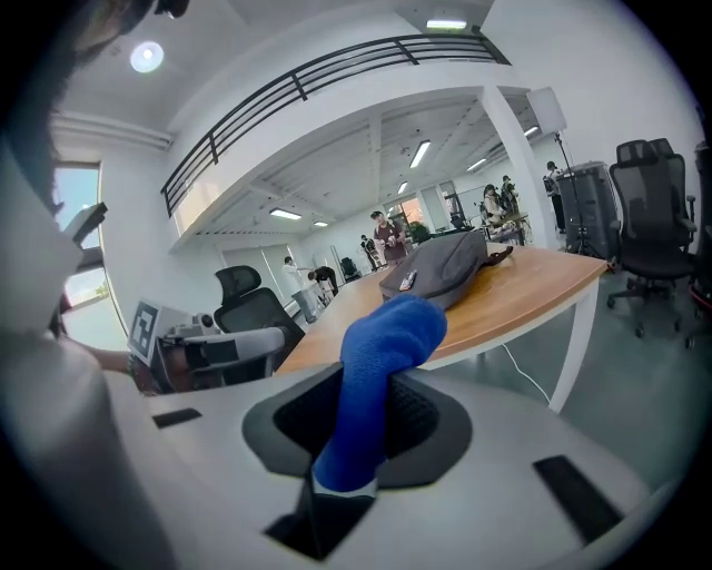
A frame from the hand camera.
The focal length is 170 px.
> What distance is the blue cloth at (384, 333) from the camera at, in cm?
approx. 10.2 centimeters
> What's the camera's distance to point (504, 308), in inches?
approx. 12.4 inches
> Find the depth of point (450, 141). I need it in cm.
approx. 292.7 centimeters
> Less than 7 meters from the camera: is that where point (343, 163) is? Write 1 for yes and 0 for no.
1
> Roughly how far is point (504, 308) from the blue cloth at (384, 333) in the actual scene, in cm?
approx. 39.0 centimeters
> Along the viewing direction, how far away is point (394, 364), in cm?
approx. 9.3 centimeters
